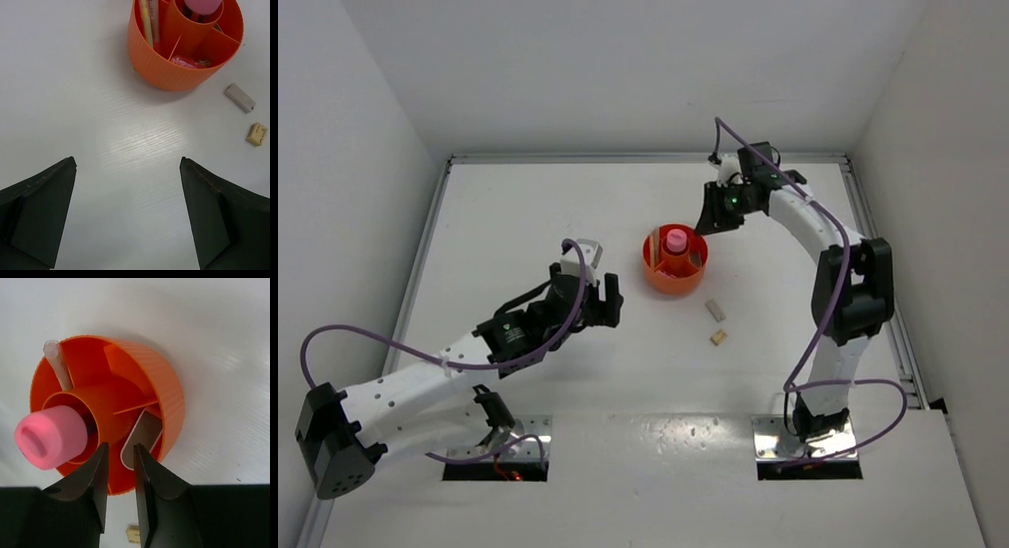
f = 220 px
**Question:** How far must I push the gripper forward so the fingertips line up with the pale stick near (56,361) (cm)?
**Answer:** 7 centimetres ahead.

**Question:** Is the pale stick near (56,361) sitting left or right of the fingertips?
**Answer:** My answer: left.

